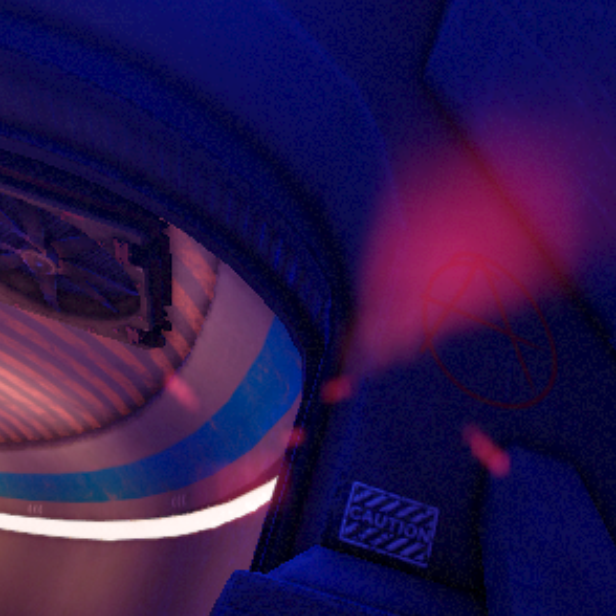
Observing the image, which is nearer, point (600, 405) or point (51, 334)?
point (600, 405)

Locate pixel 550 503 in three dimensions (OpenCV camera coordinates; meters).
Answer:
(2.21, 1.81, 5.89)

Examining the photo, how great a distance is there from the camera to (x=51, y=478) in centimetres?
3305

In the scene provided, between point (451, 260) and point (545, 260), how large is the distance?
1200 mm

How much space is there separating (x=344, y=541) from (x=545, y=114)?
4993 mm

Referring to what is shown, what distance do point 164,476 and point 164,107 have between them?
17072 millimetres

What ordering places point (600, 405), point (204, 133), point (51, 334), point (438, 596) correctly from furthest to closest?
point (51, 334) → point (204, 133) → point (600, 405) → point (438, 596)

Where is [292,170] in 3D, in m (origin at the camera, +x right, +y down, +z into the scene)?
(-0.24, -2.05, 11.06)

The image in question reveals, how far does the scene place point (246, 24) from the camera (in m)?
9.99

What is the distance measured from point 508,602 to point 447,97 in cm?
624

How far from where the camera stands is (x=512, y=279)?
7.90 metres

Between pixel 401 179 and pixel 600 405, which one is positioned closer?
pixel 600 405

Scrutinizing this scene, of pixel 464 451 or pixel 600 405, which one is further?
pixel 600 405

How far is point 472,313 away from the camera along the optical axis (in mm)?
7561

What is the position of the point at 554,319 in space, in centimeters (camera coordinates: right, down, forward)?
(282, 18, 772)

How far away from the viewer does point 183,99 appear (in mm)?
11764

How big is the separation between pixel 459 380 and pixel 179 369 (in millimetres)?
14061

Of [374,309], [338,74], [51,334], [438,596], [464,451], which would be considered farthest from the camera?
[51,334]

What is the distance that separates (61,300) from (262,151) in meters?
9.64

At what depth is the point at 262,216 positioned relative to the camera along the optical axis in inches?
446

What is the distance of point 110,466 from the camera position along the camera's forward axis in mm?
28578

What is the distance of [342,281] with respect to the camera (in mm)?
10504

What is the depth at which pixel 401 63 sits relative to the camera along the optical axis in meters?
9.27
